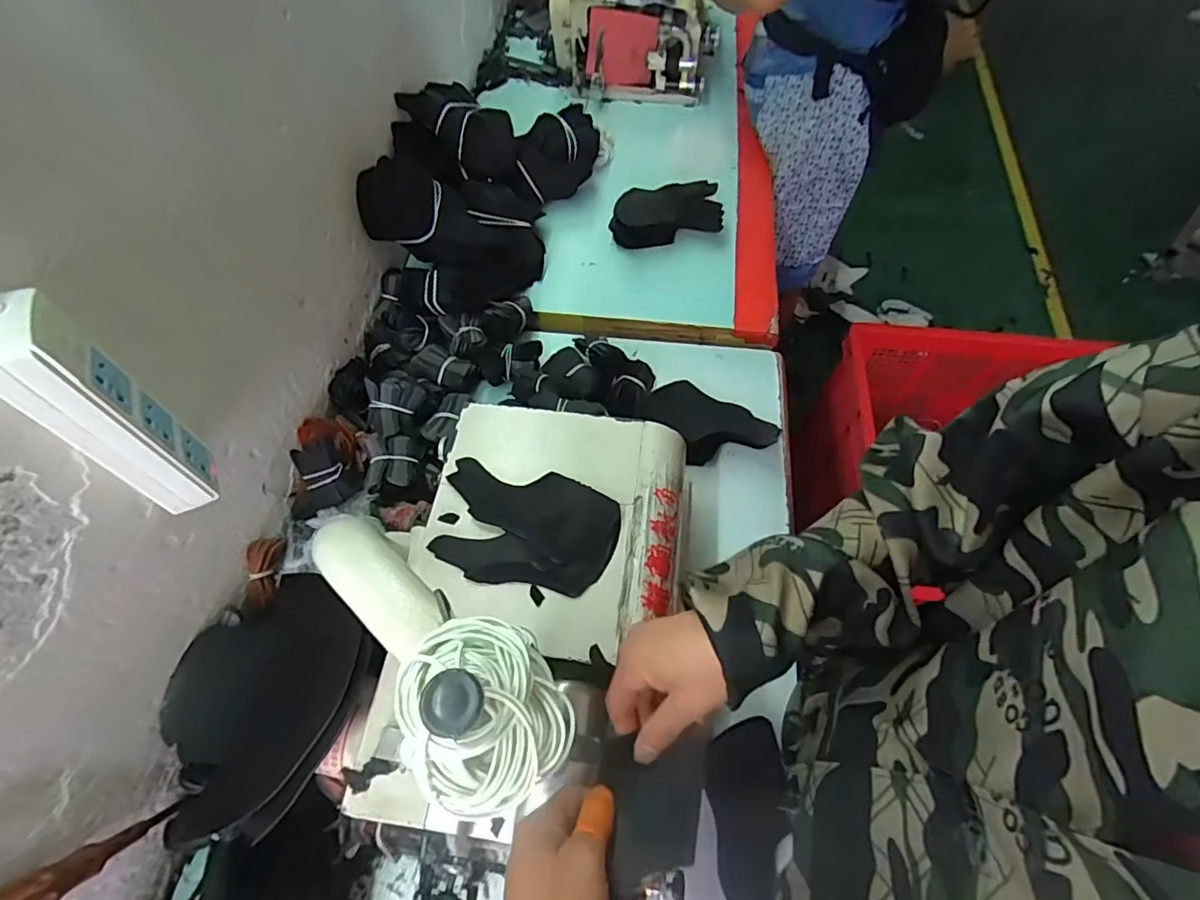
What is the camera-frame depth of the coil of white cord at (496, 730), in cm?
22.5
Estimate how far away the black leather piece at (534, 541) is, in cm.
46.8
